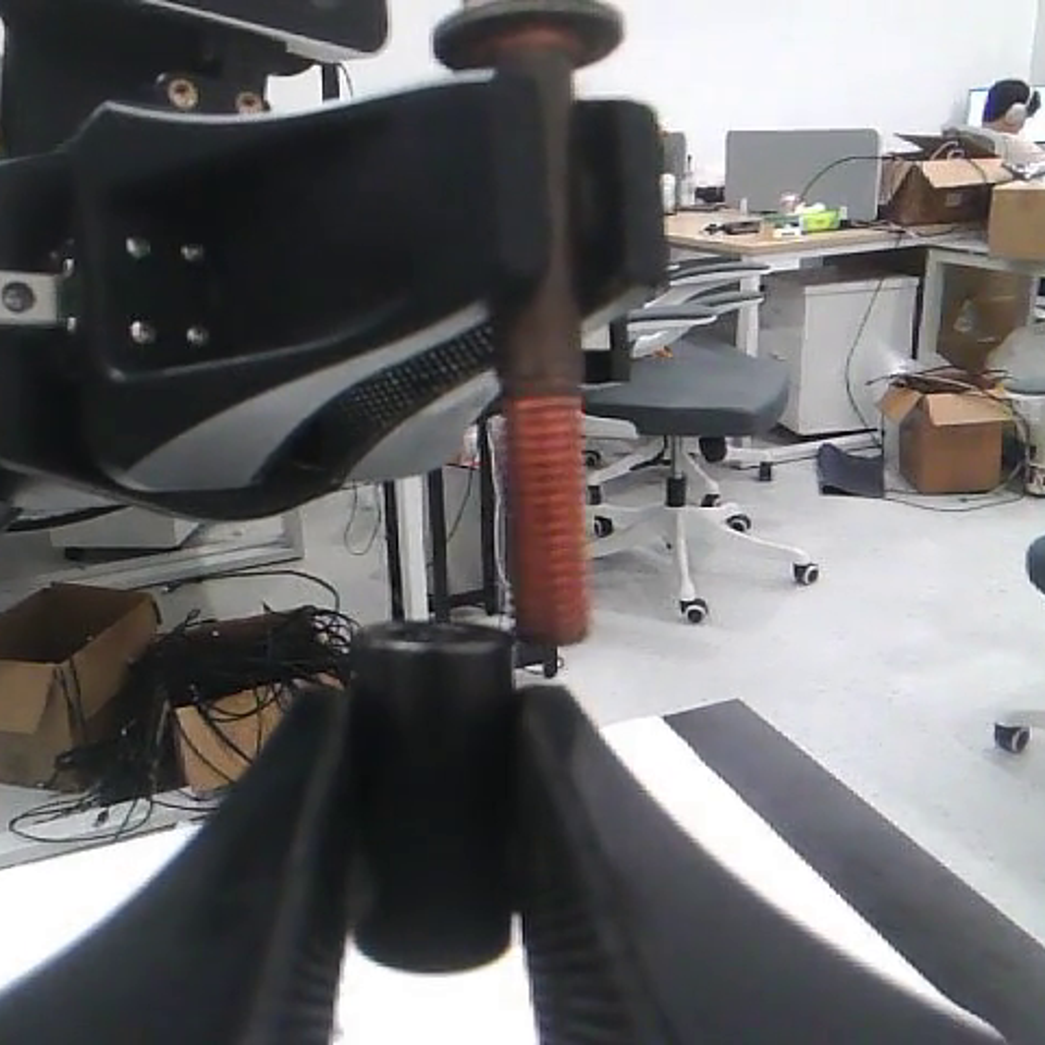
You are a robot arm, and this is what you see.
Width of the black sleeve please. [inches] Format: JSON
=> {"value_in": 0.6}
